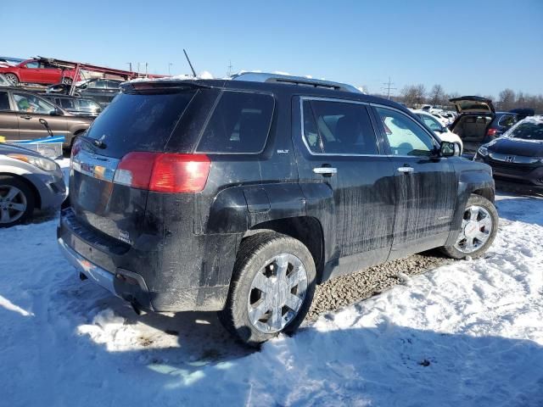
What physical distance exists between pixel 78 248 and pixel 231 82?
1.60 m

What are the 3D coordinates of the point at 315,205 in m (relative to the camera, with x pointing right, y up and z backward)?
(0.32, -0.02, -3.05)

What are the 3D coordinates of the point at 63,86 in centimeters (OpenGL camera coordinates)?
(-863, 487, -1717)

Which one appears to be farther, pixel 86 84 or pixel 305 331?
pixel 86 84

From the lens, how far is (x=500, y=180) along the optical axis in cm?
923

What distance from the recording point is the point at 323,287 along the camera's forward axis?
13.5ft

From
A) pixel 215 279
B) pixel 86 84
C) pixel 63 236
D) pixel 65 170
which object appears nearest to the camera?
pixel 215 279

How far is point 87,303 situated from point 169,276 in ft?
4.49

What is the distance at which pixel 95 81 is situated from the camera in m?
20.1

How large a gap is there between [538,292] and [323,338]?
2383 mm

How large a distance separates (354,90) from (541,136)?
7766 mm

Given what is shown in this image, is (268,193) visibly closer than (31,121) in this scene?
Yes

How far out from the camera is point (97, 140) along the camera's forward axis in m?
3.02

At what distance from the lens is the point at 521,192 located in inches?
360

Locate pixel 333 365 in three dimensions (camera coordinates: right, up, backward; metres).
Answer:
(0.42, -1.11, -2.84)

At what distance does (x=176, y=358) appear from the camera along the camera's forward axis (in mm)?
2881

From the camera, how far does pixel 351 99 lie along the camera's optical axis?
3.64 metres

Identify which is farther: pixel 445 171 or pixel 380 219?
pixel 445 171

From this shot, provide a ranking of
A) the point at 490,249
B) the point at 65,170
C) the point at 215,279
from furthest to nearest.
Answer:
the point at 65,170 → the point at 490,249 → the point at 215,279

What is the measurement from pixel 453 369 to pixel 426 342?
0.33 meters

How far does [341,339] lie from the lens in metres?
3.14

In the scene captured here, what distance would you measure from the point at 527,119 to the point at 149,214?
11.0 m

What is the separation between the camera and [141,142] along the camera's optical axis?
2676 millimetres
